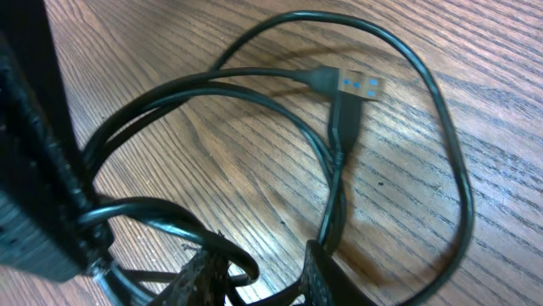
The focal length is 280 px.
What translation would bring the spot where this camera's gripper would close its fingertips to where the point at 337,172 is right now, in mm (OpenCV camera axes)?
(38, -24, 58)

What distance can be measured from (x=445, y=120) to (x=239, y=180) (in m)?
0.121

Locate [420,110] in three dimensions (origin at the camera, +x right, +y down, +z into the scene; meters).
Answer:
(0.080, -0.021, 0.144)

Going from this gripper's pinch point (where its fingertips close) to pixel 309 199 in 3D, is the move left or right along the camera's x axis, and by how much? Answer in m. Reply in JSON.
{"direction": "right", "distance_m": 0.023}

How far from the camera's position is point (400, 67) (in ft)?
0.495

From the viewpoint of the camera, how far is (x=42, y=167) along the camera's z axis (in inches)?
2.79

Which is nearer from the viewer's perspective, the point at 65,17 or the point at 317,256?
the point at 317,256

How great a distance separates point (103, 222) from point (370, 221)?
12.2 centimetres

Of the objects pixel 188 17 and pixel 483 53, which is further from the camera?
pixel 188 17

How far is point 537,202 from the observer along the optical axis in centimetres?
12.0

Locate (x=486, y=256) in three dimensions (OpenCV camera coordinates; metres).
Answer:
(0.099, 0.048, 0.124)

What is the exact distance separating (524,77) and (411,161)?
2.47 inches

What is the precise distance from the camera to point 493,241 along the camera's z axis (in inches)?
4.89

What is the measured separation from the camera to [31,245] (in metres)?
0.070

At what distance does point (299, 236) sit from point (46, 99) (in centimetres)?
13.2

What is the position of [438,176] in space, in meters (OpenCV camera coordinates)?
(0.084, 0.012, 0.136)

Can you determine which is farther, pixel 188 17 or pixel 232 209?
pixel 188 17

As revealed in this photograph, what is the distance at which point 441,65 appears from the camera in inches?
5.64

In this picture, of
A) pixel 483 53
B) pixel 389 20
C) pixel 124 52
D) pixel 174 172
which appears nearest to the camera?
pixel 483 53

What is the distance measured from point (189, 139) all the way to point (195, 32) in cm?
8.5

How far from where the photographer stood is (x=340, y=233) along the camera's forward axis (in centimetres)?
15.0

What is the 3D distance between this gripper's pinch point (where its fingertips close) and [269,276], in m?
0.078

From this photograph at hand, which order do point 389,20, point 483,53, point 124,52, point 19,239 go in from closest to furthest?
point 19,239, point 483,53, point 389,20, point 124,52

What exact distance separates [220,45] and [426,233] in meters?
0.177

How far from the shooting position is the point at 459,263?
12.8 cm

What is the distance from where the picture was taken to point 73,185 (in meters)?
0.075

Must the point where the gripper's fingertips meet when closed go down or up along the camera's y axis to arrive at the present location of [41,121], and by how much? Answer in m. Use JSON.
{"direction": "up", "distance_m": 0.042}
